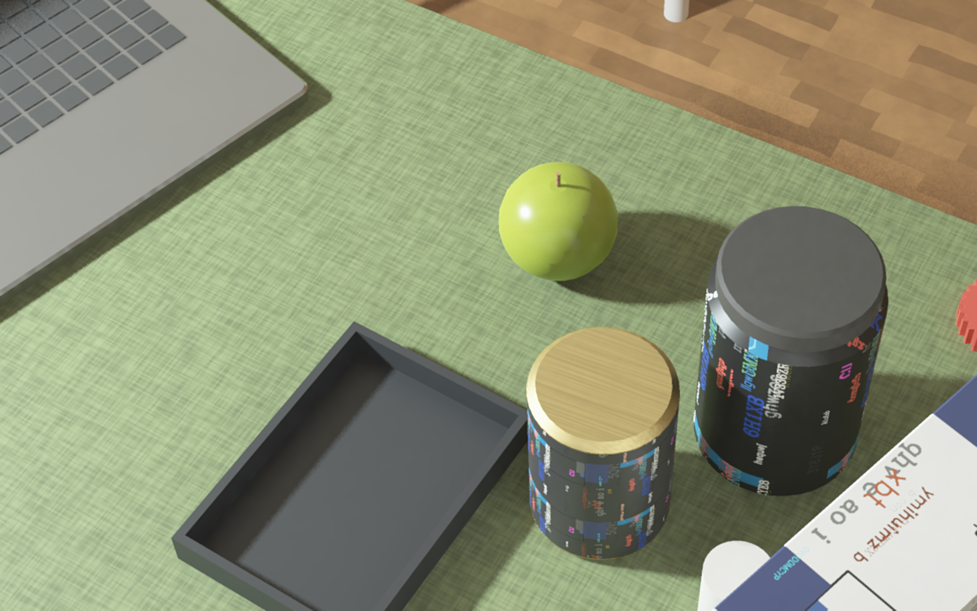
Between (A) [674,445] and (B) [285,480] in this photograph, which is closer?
(A) [674,445]

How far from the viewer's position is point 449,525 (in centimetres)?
94.9

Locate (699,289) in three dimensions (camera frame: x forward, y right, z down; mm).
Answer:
(1060, 121, -9)

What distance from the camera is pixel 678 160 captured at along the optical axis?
1120mm

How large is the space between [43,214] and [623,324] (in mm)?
349

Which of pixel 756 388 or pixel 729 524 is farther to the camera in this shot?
pixel 729 524

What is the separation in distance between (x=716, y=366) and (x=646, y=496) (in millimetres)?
73

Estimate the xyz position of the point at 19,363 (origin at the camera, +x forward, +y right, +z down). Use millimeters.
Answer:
(1044, -265, 33)

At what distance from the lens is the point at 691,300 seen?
3.462 ft

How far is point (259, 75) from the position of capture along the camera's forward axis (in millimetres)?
1157

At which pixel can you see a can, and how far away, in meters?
(601,441), 0.870 meters

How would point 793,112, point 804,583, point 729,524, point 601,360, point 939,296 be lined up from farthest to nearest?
point 793,112 → point 939,296 → point 729,524 → point 601,360 → point 804,583

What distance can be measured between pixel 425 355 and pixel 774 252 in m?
0.23

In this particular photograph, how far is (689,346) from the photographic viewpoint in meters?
1.04

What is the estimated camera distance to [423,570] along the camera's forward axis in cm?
94.4

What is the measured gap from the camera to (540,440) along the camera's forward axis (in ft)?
2.93

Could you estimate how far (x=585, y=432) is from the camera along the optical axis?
0.87 meters

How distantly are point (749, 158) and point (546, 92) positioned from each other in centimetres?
13.6
